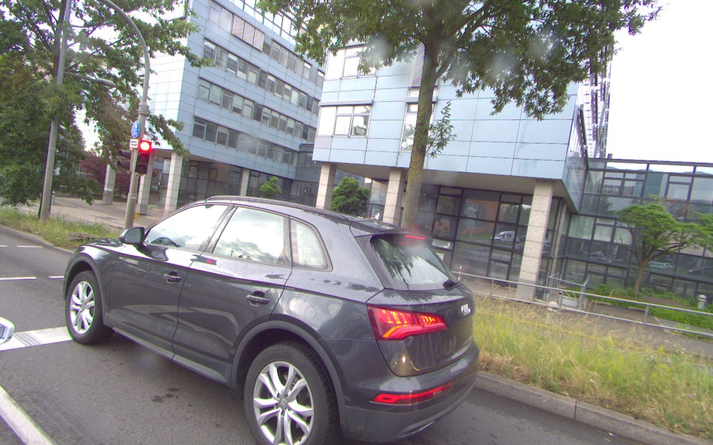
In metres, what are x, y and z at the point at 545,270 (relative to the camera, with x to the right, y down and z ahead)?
(10.85, 2.11, 21.19)

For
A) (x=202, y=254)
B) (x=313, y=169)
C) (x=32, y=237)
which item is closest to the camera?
(x=202, y=254)

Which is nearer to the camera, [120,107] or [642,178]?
[120,107]

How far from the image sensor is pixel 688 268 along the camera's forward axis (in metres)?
24.5

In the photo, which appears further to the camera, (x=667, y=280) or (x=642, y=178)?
(x=667, y=280)

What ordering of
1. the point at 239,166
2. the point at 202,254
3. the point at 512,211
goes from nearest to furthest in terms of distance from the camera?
the point at 202,254 → the point at 512,211 → the point at 239,166

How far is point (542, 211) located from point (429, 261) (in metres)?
15.4

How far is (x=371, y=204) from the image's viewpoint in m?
27.9

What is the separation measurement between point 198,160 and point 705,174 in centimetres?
4279

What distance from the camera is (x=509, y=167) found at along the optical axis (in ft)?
54.2

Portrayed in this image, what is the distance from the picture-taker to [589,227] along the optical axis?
27737 millimetres

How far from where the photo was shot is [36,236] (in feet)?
35.1

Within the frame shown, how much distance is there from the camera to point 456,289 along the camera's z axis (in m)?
2.74

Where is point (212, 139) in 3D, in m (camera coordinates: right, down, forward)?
(-16.28, -10.02, 40.84)

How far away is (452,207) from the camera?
92.6 feet

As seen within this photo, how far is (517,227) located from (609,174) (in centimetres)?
1227

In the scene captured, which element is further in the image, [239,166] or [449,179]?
[239,166]

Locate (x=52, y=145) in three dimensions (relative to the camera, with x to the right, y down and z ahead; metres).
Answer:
(-9.97, -2.74, 11.97)

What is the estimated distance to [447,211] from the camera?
26.8 meters

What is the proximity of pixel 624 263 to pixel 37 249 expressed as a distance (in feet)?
106

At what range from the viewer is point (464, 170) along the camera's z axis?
17629mm

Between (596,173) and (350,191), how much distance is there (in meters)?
18.7

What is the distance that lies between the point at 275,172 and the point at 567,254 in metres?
30.0
